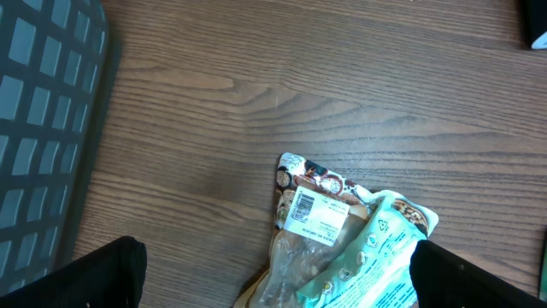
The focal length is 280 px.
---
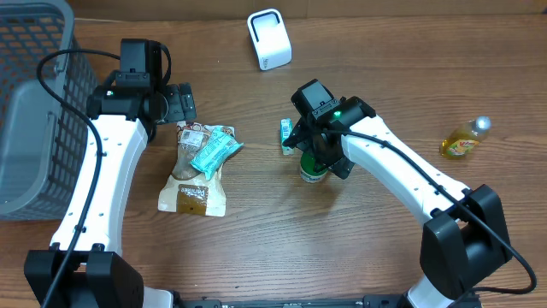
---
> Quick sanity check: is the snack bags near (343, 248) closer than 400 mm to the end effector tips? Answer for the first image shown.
Yes.
